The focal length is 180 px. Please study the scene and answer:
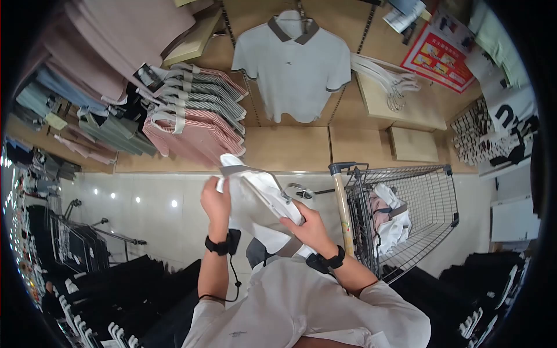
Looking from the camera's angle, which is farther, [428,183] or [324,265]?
[428,183]

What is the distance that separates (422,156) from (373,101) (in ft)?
3.564

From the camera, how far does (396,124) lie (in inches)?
49.29

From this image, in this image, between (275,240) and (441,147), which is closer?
(275,240)

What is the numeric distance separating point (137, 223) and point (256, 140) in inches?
63.23

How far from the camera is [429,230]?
0.716 metres

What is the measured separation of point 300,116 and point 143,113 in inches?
39.09

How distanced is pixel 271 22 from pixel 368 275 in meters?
0.860

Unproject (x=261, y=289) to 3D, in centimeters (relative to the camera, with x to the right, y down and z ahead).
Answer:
(-3.0, 28.8, 37.8)

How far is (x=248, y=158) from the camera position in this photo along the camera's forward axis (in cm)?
139.5

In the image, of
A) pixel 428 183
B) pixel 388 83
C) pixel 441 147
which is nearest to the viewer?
pixel 388 83

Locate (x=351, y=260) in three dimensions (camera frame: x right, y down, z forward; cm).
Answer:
(19.0, 21.2, 36.8)

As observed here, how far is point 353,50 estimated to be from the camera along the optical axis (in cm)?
62.7

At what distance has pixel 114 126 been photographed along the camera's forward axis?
62.4 cm

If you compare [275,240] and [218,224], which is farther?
[275,240]

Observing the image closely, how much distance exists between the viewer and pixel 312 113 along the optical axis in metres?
1.059

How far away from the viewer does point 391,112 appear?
0.658 metres

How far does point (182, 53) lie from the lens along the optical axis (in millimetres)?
358

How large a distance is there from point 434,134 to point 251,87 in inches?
70.28

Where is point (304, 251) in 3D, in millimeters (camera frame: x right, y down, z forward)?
(80, 203, 433)

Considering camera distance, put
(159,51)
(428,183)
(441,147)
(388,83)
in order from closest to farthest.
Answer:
(159,51), (388,83), (428,183), (441,147)

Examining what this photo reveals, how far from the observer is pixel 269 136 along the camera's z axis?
1449 mm

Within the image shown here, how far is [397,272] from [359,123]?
47.32 inches
